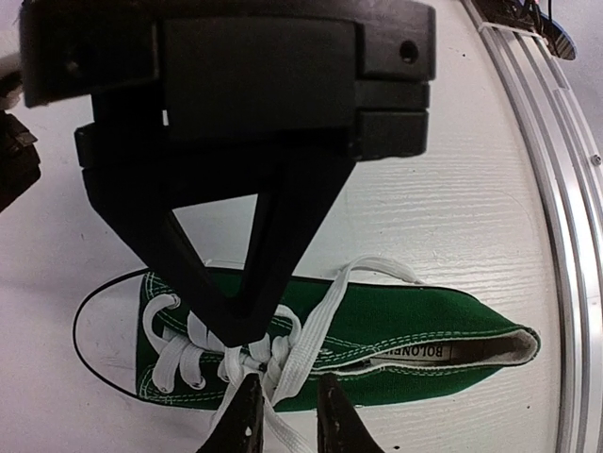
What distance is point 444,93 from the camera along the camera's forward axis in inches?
9.65

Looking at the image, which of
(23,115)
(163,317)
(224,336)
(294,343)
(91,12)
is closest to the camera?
(91,12)

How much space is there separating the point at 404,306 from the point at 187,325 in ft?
0.373

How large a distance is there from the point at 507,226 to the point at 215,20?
24.5 cm

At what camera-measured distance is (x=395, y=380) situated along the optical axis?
0.437ft

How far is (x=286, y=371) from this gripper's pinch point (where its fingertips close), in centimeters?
2.8

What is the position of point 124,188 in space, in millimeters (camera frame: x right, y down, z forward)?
(-36, -7, 61)

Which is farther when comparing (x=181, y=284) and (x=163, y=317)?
(x=163, y=317)

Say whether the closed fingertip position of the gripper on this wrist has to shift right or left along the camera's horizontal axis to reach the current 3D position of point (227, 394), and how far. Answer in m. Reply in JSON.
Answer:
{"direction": "left", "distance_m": 0.033}

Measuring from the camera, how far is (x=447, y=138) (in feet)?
0.757

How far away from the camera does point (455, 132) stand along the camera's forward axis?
0.762ft

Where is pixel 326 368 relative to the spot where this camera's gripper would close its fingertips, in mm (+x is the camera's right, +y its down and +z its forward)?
(15, 15, 40)

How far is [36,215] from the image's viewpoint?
0.742ft

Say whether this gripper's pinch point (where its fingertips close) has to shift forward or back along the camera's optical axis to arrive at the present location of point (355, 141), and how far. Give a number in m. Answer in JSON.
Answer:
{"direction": "back", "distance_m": 0.040}

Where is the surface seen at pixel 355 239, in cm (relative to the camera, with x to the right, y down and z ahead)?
(4.1, 1.2, 20.9)

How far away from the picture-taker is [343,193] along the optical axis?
220 millimetres

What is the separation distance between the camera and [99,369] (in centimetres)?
14.9

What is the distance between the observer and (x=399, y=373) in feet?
0.436

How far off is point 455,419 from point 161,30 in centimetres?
24.0

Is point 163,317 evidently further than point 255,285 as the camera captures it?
Yes

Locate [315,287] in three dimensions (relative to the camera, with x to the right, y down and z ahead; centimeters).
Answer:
(1.2, 3.6, 17.1)

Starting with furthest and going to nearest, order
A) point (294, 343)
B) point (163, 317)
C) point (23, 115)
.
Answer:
point (23, 115)
point (163, 317)
point (294, 343)

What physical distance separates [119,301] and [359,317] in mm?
133

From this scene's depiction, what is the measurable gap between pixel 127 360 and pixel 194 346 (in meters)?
0.043

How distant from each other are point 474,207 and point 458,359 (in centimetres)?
12.6

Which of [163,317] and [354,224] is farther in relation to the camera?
[354,224]

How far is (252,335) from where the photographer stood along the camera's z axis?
112 mm
